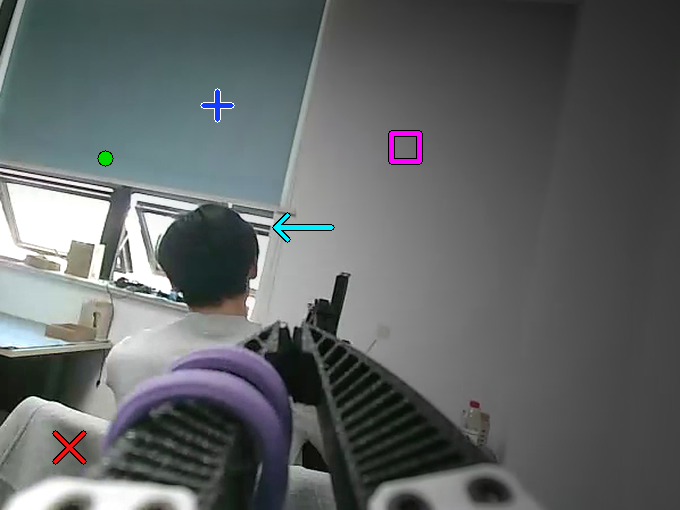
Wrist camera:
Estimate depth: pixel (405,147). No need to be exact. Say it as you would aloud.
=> two hundred twenty-three centimetres
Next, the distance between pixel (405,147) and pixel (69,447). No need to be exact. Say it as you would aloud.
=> one hundred eighty-six centimetres
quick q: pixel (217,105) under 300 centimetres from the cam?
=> yes
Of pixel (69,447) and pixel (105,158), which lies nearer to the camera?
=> pixel (69,447)
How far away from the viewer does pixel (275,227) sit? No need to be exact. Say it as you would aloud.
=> two hundred thirty-three centimetres
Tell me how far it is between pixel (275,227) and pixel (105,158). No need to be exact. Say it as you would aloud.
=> one hundred three centimetres
